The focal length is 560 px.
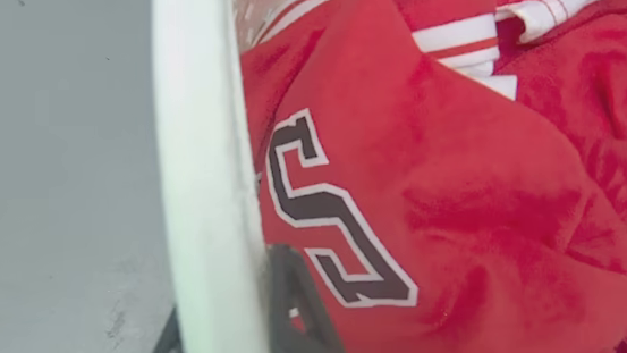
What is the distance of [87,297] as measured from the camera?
0.40 m

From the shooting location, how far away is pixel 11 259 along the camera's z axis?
1.311 feet

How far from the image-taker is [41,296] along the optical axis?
1.300 ft

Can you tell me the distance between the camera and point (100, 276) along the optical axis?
40.7cm

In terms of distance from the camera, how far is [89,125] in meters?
0.43

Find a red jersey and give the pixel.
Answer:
(505, 210)

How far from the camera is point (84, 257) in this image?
0.41 meters

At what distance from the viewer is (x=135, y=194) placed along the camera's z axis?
427 mm

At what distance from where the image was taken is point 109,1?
0.46 metres
